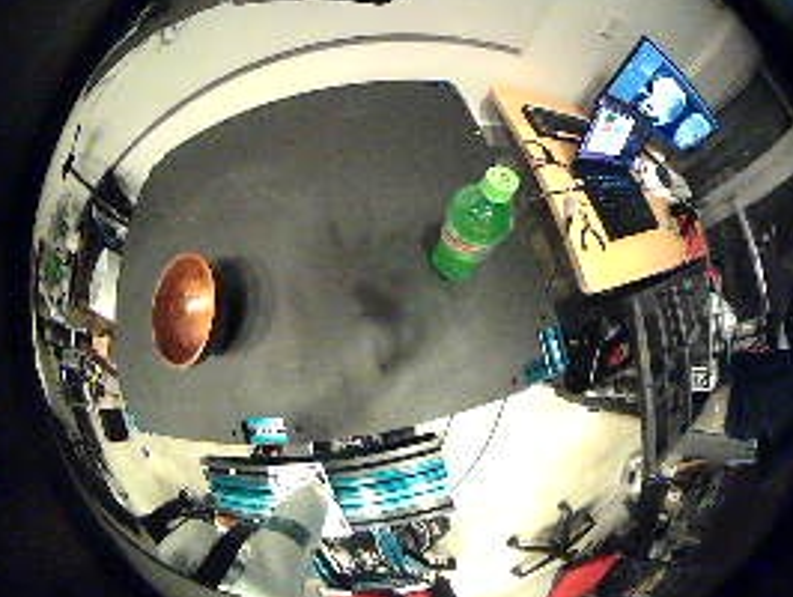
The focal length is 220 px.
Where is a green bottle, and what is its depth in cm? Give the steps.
Pixel: (478, 222)
Endpoints: (451, 198), (499, 243)
Apparent size = sqrt((499 - 451)**2 + (243 - 198)**2) = 66 px
True size ~ 7.0 cm
Distance = focal length * true size / apparent size = 220 * 7.0 / 66 = 23.3 cm
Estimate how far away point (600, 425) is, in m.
1.140
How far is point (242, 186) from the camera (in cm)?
38.1
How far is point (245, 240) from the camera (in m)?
0.352
